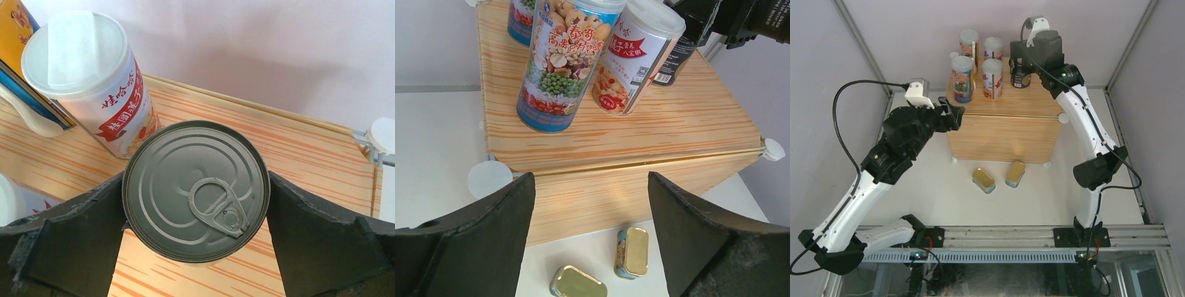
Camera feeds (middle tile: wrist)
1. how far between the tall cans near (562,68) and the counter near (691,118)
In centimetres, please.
23.5
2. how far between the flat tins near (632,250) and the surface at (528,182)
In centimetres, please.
41.7
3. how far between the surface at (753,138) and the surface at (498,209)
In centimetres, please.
39.6
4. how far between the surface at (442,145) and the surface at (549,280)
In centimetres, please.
37.5
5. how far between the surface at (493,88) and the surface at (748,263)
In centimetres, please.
27.1
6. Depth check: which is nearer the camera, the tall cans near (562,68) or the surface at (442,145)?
tall cans near (562,68)
